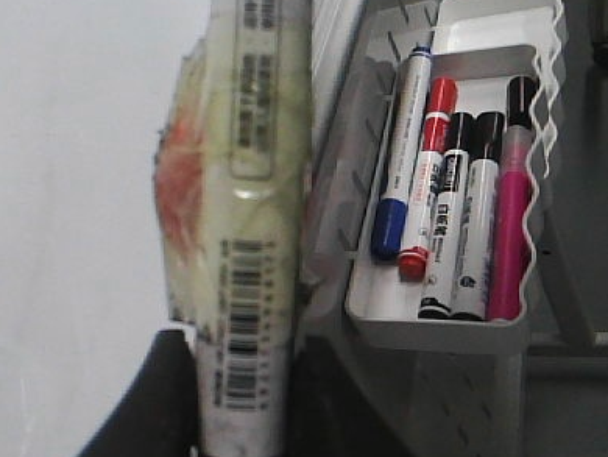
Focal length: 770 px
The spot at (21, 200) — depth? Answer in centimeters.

Around 21.2 cm.

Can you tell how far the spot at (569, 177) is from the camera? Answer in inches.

49.7 in, roughly.

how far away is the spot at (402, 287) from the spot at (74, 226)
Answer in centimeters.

It's about 21.1 cm.

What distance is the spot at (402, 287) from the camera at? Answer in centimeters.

39.1 cm or so.

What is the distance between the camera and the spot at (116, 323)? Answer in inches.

Maybe 8.2 in.

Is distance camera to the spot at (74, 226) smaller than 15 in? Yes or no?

yes

